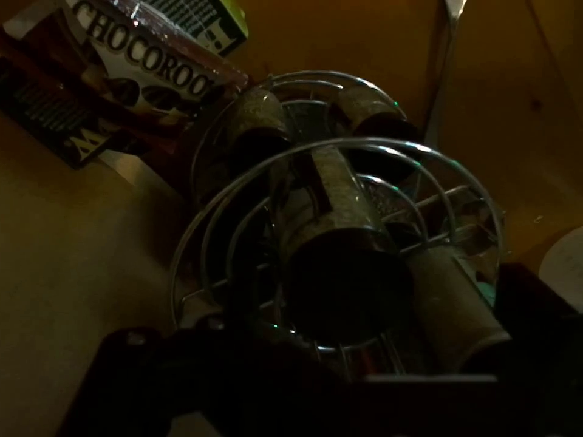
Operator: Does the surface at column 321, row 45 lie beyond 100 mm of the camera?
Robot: yes
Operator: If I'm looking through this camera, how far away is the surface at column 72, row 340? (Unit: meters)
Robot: 0.206 m
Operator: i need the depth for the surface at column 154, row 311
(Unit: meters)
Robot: 0.264 m
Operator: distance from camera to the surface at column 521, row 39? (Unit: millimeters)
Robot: 343 mm
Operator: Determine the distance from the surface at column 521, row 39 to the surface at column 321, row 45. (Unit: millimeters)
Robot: 156 mm
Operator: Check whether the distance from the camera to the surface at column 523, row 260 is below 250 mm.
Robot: no
